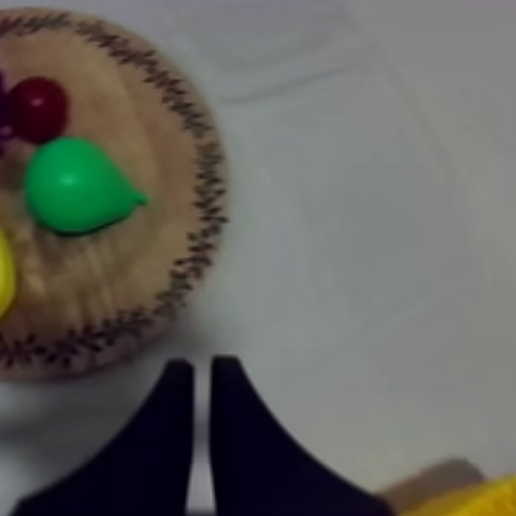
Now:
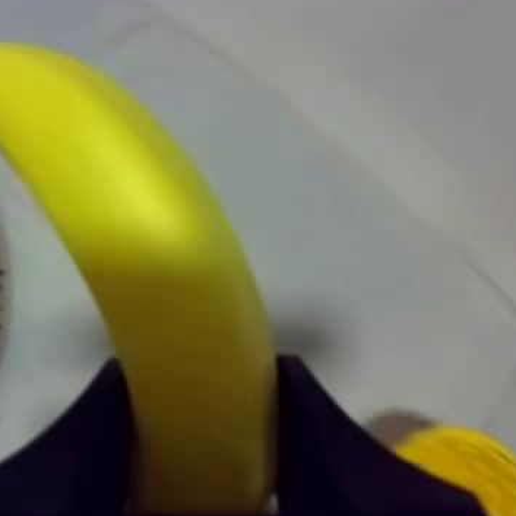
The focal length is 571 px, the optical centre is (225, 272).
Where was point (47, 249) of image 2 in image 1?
[264, 215]
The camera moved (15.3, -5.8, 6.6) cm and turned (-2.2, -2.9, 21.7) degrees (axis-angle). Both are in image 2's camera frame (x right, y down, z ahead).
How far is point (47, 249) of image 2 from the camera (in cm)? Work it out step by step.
Same point in image 1: (264, 215)
Lens distortion: too large to triangulate
Depth by eye ≈ 37.9 cm
